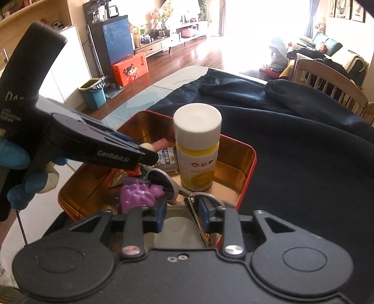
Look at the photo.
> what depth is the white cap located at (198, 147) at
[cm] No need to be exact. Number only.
17
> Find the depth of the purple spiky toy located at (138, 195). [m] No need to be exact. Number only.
0.18
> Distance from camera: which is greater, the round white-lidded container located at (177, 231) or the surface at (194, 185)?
surface at (194, 185)
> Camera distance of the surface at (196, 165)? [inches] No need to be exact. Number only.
7
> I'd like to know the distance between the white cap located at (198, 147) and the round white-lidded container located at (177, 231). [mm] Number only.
89
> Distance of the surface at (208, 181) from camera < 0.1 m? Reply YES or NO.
NO
